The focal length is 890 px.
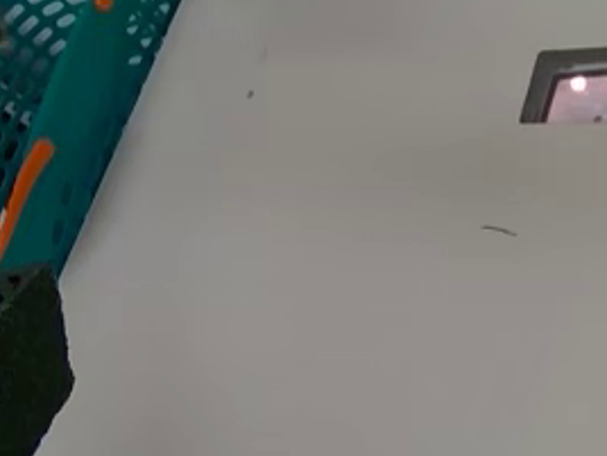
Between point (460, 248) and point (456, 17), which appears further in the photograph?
point (456, 17)

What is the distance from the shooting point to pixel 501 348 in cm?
46.5

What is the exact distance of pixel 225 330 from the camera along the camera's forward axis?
594 millimetres

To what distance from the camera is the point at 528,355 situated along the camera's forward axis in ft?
1.489

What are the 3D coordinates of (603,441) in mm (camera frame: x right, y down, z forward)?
(144, 102, 410)

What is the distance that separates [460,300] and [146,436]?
9.32 inches

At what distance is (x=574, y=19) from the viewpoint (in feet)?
1.752

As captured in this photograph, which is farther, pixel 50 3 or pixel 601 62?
pixel 50 3

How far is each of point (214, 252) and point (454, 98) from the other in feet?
0.652

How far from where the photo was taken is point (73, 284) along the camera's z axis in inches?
28.30

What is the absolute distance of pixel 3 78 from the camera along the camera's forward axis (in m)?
0.973

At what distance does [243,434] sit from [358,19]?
0.305m

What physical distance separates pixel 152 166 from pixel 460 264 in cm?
30.6

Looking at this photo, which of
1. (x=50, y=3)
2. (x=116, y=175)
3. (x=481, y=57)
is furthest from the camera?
(x=50, y=3)

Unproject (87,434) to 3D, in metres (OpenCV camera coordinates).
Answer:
(-0.149, 0.143, 0.629)

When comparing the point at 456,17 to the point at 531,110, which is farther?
the point at 456,17

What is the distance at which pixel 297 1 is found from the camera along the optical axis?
2.309ft

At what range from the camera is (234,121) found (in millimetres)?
685

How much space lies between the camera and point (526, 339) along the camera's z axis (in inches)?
18.06

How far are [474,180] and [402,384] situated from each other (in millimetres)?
129

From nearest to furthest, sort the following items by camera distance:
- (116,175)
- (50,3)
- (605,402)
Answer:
(605,402) → (116,175) → (50,3)

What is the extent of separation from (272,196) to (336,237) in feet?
0.237

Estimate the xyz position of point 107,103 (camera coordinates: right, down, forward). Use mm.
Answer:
(-158, -101, 762)
